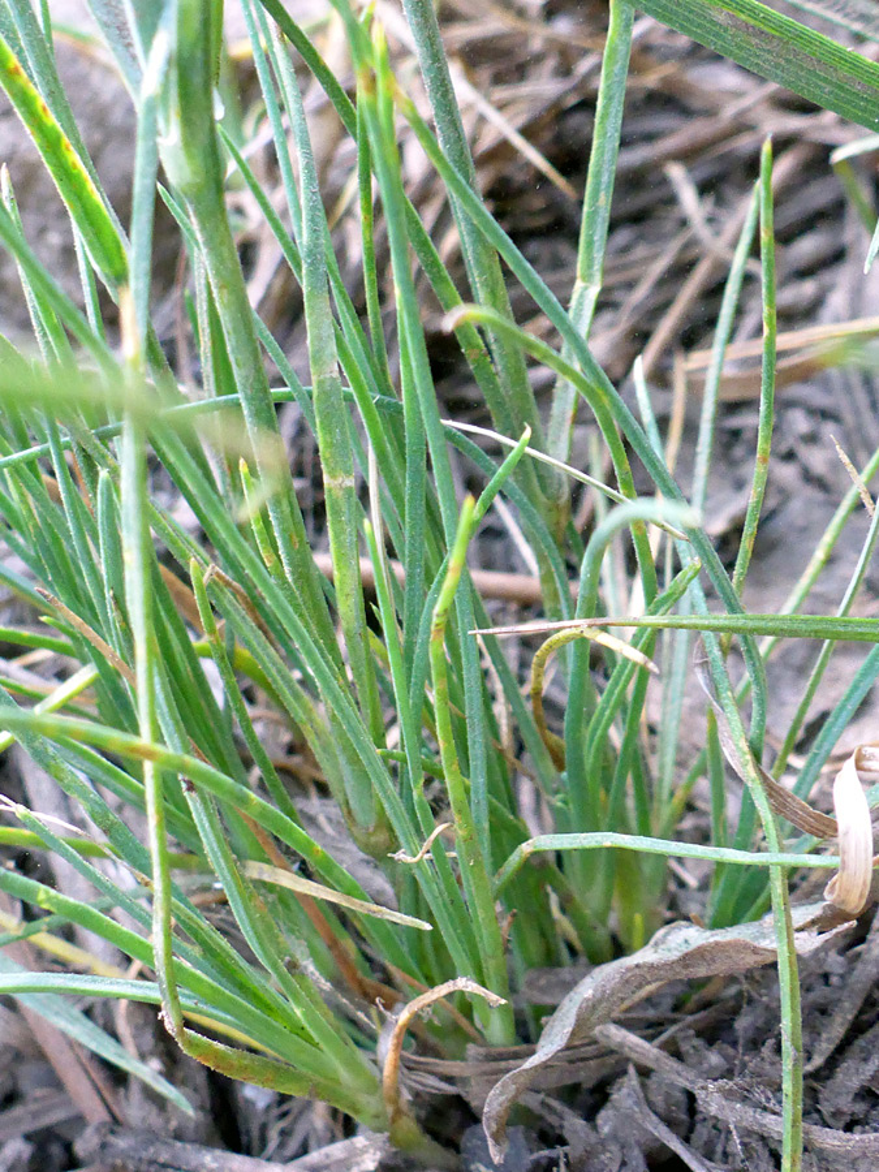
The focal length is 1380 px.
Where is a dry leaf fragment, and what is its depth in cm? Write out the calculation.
Position in the image: (636, 979)
Edge pixels: (482, 1115), (823, 904)
Size in pixels = √((823 - 482)² + (1115 - 904)²) = 401 px
True size ≈ 5.1 cm
Distance from the camera = focal length · true size / size in pixels = 1380 · 5.1 / 401 = 17.6 cm
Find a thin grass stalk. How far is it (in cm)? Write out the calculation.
Position in the image: (332, 429)
Edge pixels: (291, 85), (379, 741)
Size in pixels = √((379 - 291)² + (741 - 85)²) = 662 px
True size ≈ 7.4 cm
Distance from the camera = focal length · true size / size in pixels = 1380 · 7.4 / 662 = 15.4 cm
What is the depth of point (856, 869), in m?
0.148
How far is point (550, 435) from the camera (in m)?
0.191
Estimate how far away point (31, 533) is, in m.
0.183
